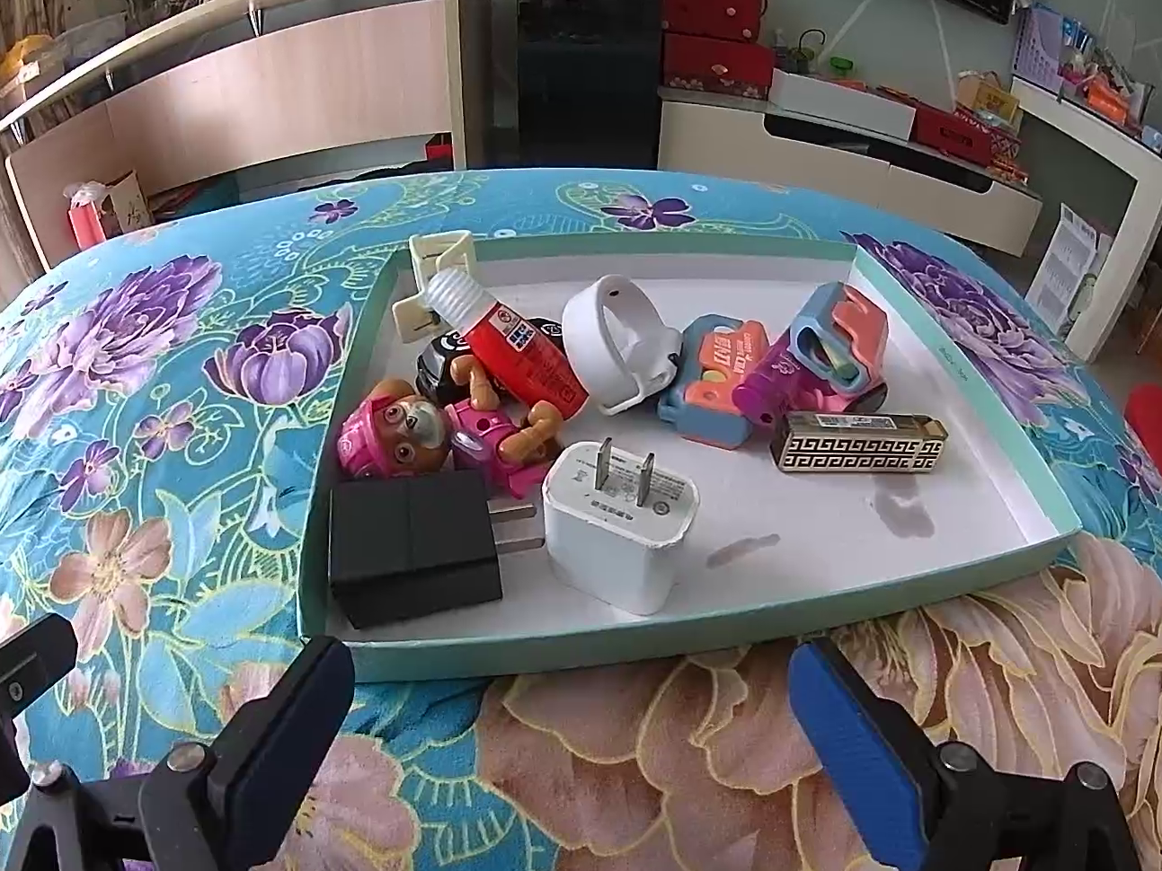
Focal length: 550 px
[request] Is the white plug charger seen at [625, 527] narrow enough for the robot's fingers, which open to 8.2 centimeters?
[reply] yes
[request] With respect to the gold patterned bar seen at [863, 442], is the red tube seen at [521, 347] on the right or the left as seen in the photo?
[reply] left
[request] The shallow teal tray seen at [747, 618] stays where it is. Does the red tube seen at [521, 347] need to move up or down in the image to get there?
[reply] down
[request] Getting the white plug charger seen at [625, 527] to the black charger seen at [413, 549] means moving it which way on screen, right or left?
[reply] left
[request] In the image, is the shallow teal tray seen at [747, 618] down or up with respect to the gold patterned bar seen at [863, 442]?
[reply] down
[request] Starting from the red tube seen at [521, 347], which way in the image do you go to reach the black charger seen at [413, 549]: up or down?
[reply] down
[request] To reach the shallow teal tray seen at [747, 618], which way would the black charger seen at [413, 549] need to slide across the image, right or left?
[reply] right
